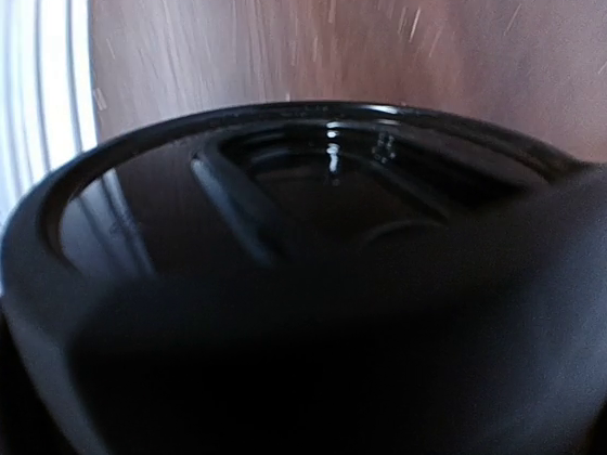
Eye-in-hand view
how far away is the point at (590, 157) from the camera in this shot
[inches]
8 inches
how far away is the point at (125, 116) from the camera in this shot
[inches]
8 inches
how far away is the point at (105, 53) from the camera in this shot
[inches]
8 inches
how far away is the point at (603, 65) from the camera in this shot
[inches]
7 inches
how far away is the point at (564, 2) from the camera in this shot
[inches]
7 inches
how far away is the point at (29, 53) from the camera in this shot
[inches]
7 inches
